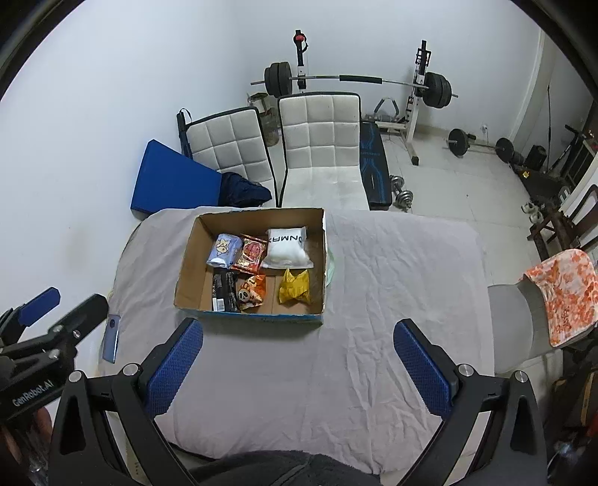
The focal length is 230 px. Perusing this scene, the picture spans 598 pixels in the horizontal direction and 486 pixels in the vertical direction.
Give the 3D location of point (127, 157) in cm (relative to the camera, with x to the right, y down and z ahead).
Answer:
(-63.5, -36.4, 62.4)

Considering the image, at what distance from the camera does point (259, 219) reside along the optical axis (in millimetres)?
581

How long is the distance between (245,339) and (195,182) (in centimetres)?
75.6

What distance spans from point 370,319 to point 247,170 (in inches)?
38.50

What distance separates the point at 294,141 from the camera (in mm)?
1089

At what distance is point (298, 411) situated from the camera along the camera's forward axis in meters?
0.428

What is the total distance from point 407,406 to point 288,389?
28.9cm

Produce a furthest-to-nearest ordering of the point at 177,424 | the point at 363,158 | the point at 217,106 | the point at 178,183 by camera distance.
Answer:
the point at 363,158
the point at 217,106
the point at 178,183
the point at 177,424

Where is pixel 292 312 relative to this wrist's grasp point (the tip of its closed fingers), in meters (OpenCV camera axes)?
(-0.013, 0.101, 0.407)

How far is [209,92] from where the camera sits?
107.0 centimetres

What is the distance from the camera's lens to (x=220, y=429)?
0.409 meters

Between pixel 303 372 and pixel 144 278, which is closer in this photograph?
pixel 303 372

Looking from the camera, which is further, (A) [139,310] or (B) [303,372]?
(A) [139,310]

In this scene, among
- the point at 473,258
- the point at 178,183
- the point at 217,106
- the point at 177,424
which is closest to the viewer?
the point at 177,424

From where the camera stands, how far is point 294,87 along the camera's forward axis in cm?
159.0

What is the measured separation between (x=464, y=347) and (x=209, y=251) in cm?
75.7

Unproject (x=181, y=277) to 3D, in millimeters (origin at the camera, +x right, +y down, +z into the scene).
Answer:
(-283, 55, 508)

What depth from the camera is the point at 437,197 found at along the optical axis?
1567 millimetres

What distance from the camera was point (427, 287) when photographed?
528 mm

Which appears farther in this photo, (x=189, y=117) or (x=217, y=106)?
(x=217, y=106)

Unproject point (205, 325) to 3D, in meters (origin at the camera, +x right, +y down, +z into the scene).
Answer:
(-0.241, 0.184, 0.543)

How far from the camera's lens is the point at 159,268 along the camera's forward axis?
0.625 meters

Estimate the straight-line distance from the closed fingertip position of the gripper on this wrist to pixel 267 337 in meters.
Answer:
0.426

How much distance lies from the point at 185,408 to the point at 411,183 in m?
1.982

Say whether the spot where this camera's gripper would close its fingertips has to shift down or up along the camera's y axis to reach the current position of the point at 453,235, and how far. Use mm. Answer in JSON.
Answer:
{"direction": "up", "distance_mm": 97}

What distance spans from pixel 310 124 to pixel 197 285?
92.1 cm

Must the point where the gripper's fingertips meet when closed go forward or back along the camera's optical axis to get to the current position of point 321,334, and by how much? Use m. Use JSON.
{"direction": "forward", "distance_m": 0.383}
